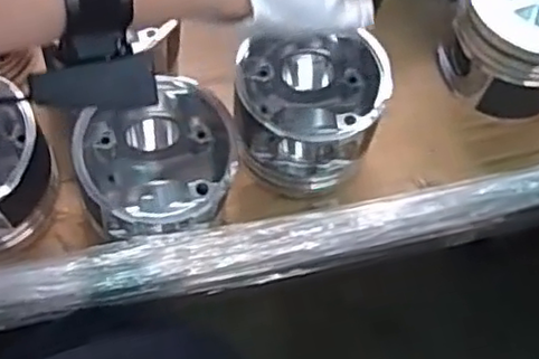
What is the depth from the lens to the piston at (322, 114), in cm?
57.9
